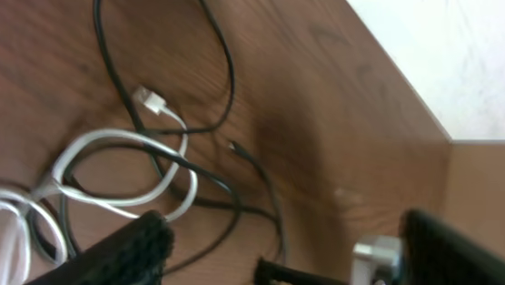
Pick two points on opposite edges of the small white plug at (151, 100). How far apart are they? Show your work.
True span ≈ 2.6 cm
Edges: (137, 90), (162, 108)
Span in the image = sqrt((162 - 137)^2 + (108 - 90)^2) = 31 px
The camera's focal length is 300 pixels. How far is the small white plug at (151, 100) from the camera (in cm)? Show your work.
Distance = focal length * true span / span in the image = 300 * 2.6 / 31 = 25.2 cm
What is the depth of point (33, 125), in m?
0.21
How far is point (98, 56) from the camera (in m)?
0.24
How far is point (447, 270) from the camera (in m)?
0.07
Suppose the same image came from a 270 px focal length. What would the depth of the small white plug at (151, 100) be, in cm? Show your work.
Distance = focal length * true span / span in the image = 270 * 2.6 / 31 = 22.6 cm
